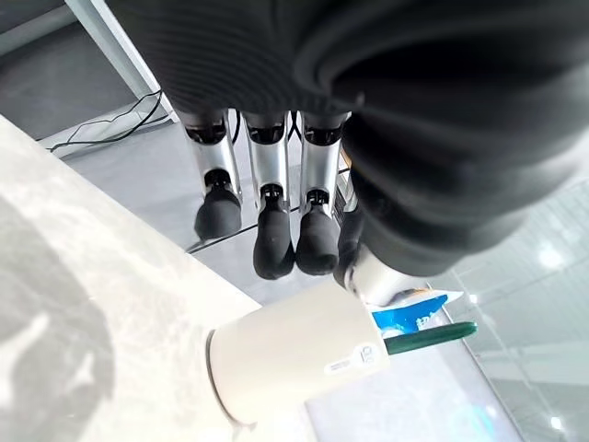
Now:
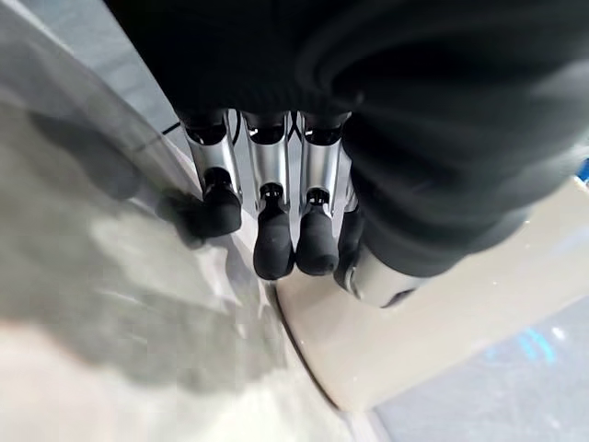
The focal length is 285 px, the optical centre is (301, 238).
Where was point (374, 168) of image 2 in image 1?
on the gripper
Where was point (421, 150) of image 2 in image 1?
on the gripper
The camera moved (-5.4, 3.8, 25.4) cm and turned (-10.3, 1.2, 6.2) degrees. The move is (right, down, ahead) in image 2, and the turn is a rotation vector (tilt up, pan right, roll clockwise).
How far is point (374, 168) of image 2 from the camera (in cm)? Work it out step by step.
In image 1: it moves with the camera, so can't triangulate
Estimated depth ~ 6.4 cm
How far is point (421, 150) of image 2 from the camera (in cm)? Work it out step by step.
In image 1: it moves with the camera, so can't triangulate
Estimated depth ~ 5.5 cm
